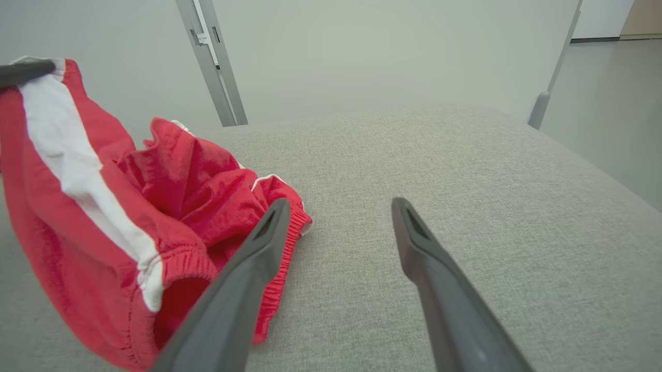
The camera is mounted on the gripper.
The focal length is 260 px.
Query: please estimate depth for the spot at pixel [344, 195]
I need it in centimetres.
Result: 26.2
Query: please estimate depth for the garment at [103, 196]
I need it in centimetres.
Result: 13.7
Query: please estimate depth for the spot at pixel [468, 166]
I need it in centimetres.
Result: 28.8
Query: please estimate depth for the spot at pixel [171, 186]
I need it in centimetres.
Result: 14.7
